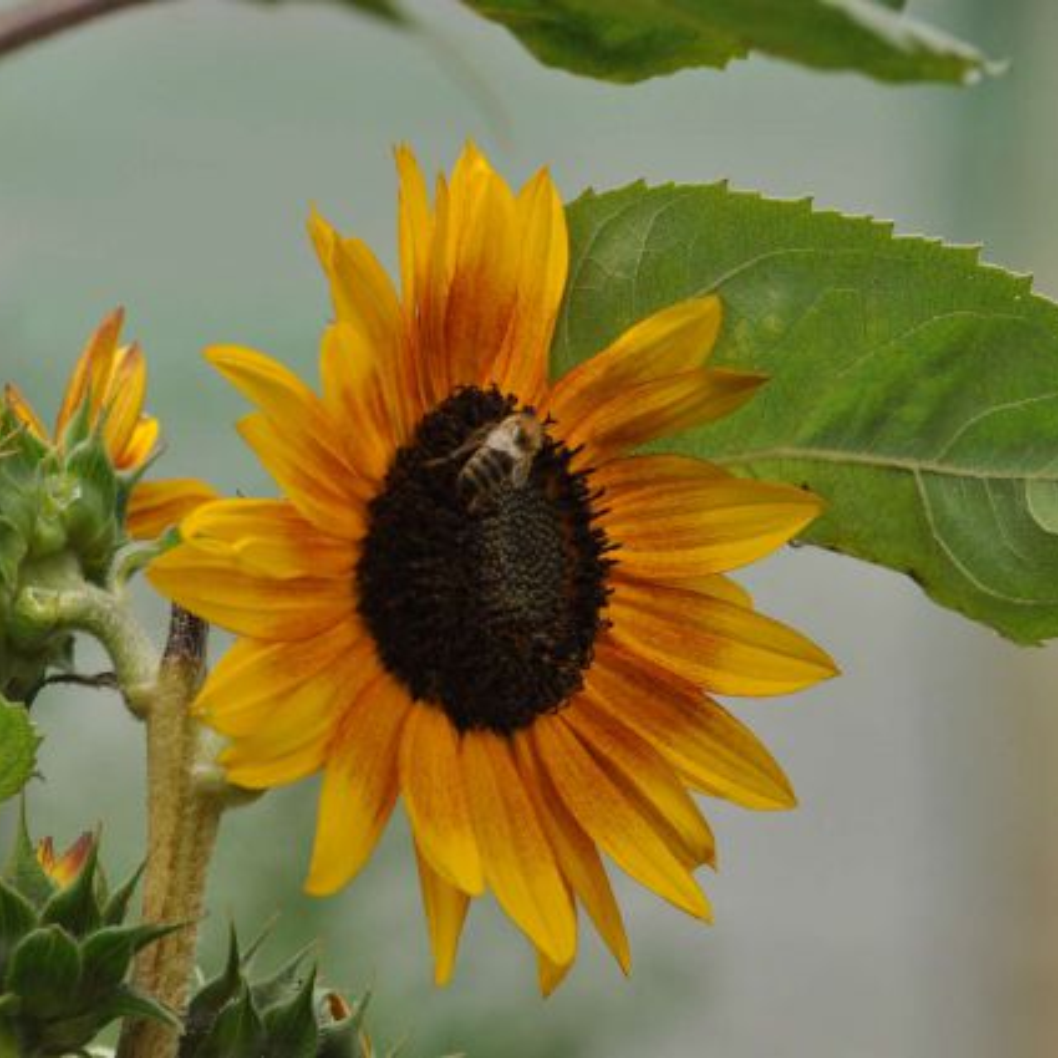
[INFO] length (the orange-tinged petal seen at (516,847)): 35 mm.
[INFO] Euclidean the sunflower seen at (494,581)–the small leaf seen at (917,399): 70 mm.
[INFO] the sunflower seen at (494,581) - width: 122 mm.
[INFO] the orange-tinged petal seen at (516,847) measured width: 10 mm.
